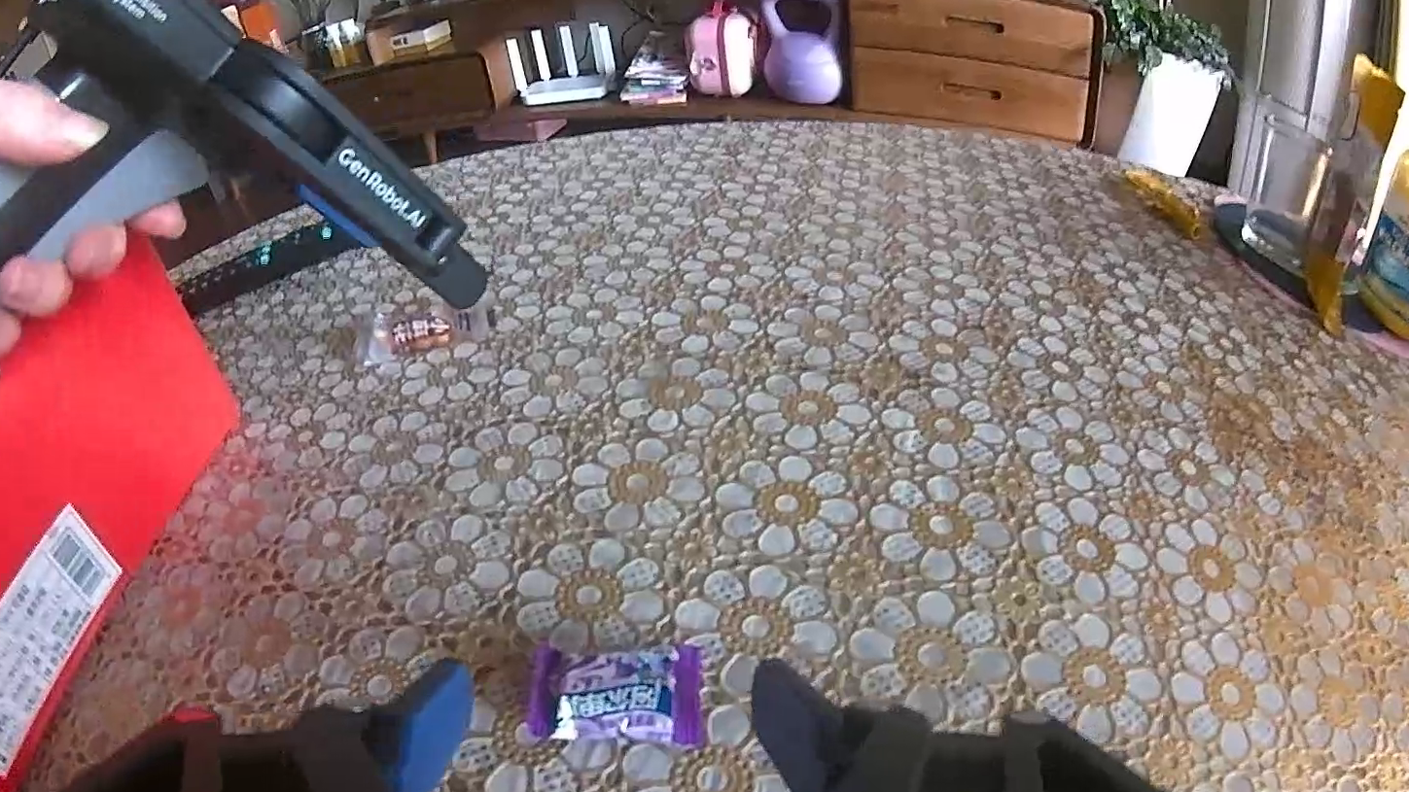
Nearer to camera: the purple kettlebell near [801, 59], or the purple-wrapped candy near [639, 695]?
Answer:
The purple-wrapped candy sits closer.
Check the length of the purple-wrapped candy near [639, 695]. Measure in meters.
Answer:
0.043m or so.
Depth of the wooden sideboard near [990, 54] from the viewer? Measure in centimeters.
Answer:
The camera is 108.0cm from the wooden sideboard near [990, 54].
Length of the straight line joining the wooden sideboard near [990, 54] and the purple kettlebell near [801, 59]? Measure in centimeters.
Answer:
That's roughly 39.7cm.
